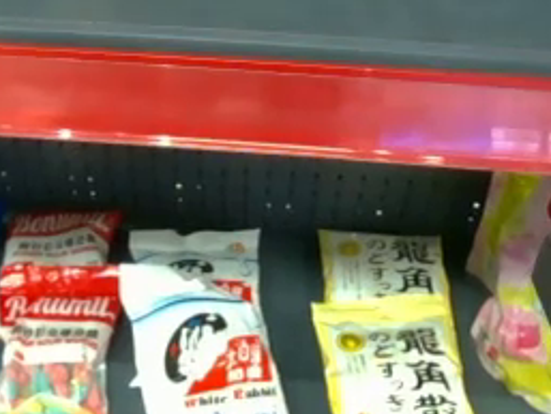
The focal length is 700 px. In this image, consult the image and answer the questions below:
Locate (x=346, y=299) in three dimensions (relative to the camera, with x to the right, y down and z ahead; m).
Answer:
(0.070, 0.094, 0.709)

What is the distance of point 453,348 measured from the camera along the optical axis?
0.675 meters

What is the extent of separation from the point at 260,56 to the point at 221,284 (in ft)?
1.367

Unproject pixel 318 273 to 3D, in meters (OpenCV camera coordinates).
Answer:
(0.044, 0.072, 0.744)

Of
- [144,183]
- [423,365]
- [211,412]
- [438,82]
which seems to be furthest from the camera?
[144,183]

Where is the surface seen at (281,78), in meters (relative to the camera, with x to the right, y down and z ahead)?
(0.002, -0.052, 0.306)

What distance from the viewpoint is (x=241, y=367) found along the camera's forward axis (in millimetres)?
608

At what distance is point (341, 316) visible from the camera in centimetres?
69.2

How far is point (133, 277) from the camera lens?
2.104ft

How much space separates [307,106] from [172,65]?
0.195 ft

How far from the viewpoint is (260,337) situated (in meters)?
0.630

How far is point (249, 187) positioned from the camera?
750 millimetres

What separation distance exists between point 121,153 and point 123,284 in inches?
6.02

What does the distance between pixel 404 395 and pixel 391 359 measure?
3.8 centimetres

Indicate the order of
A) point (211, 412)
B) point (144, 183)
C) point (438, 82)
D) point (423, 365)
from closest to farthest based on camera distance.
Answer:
1. point (438, 82)
2. point (211, 412)
3. point (423, 365)
4. point (144, 183)

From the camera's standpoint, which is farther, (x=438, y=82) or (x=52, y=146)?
(x=52, y=146)

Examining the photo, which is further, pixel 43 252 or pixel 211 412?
pixel 43 252

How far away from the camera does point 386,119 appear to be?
31.0 centimetres

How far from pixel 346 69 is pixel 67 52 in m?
0.118

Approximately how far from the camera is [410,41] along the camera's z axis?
0.310 meters

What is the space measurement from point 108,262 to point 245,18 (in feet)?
1.552

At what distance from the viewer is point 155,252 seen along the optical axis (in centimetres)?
72.5

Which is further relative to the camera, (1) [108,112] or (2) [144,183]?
(2) [144,183]
